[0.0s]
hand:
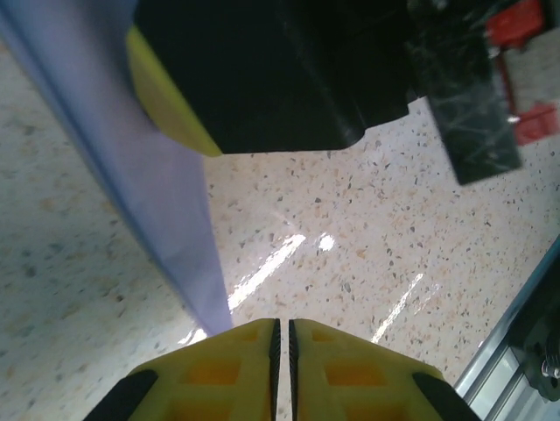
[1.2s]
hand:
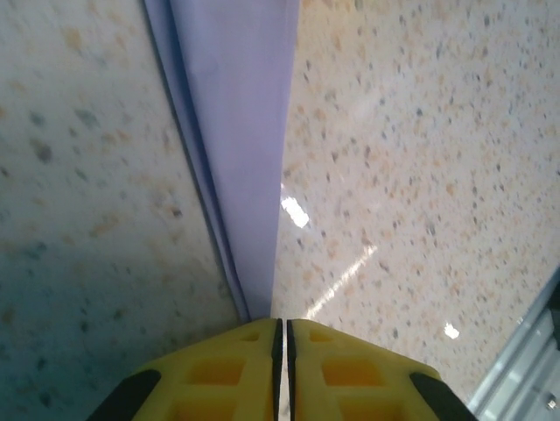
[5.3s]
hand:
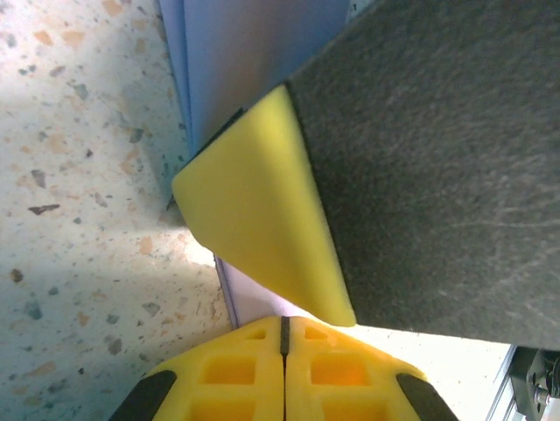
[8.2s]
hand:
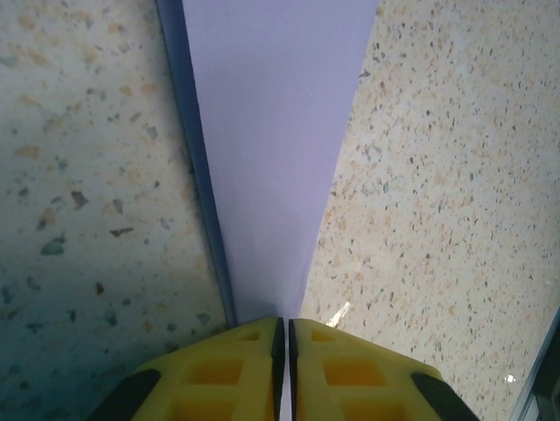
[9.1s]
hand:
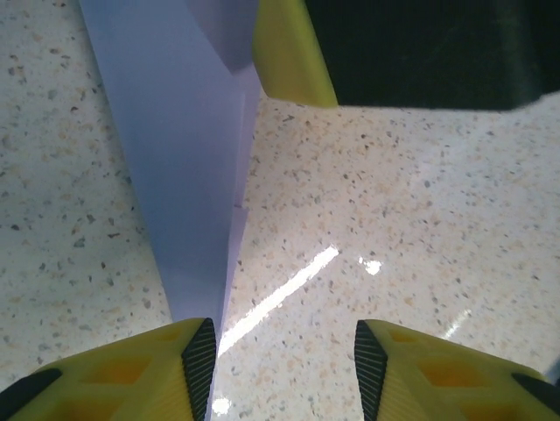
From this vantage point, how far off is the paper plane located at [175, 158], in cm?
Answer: 13.6
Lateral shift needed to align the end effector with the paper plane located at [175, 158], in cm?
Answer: left by 4.4
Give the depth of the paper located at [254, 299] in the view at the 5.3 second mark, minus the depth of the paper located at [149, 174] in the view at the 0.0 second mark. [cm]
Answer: -2.7
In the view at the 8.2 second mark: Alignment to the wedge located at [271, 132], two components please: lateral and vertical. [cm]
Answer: left by 0.4 / up by 5.1
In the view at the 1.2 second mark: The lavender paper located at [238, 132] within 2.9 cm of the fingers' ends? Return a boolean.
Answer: false
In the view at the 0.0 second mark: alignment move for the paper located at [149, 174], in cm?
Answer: left by 4.7 / up by 3.0
